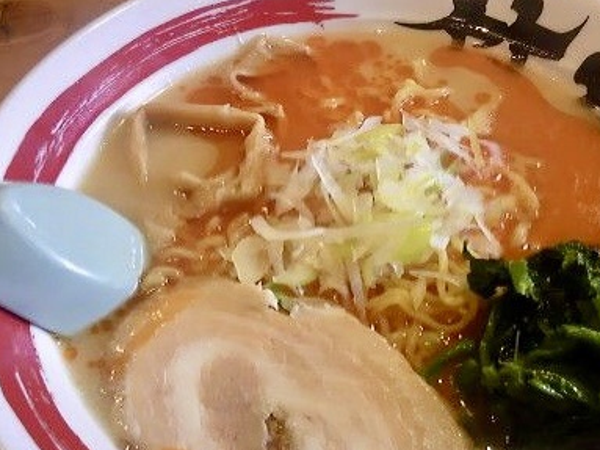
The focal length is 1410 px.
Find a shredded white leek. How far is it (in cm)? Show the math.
Location: (370, 207)
Opposite edges: (235, 267), (480, 154)
Span in the image = √((480 − 235)² + (267 − 154)²) = 270 px
True span ≈ 7.2 cm
Depth = focal length × true span / span in the image = 1410 × 7.2 / 270 = 37.6 cm
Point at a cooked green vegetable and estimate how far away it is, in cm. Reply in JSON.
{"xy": [581, 358], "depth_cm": 32.5}
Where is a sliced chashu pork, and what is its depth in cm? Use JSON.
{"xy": [284, 408], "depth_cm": 33.4}
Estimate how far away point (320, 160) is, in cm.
38.2
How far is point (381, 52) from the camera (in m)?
0.424
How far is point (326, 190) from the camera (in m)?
0.377
